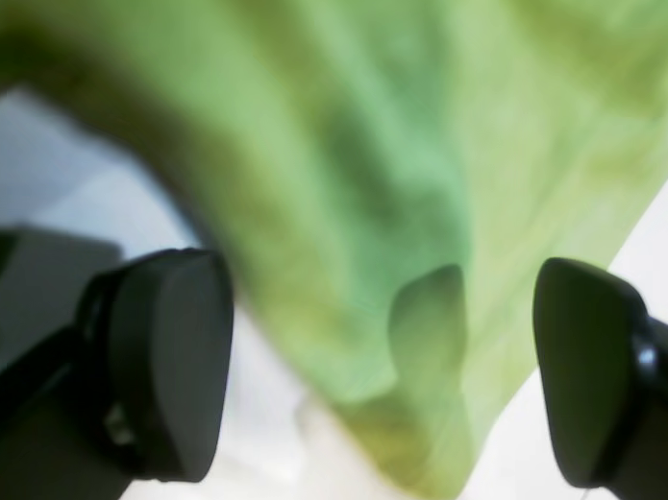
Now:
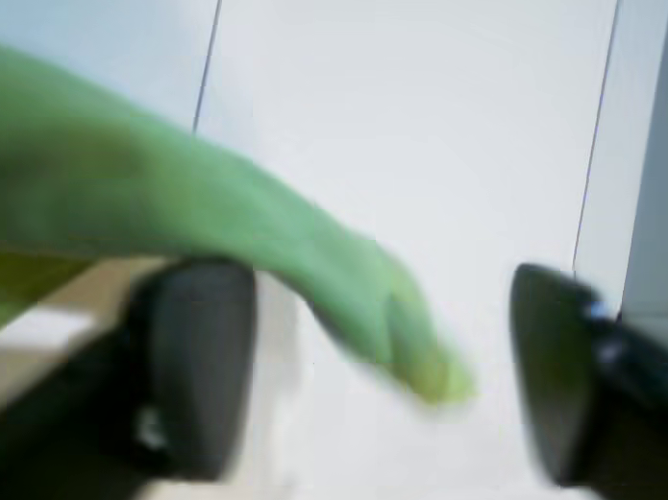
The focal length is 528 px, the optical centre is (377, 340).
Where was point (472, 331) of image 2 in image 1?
out of view
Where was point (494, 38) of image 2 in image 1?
out of view
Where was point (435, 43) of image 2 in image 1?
out of view
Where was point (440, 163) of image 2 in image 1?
out of view
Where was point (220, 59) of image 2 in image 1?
out of view
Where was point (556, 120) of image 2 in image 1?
out of view
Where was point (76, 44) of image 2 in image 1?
out of view
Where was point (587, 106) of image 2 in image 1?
out of view
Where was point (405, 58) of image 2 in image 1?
out of view
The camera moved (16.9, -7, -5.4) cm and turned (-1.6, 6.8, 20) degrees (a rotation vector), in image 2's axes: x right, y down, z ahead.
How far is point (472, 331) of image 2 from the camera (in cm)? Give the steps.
Same point in image 1: out of view, so can't triangulate
Depth by eye ≈ 31.9 cm
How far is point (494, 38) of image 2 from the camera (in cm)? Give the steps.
Same point in image 1: out of view, so can't triangulate
Depth by eye ≈ 32.0 cm
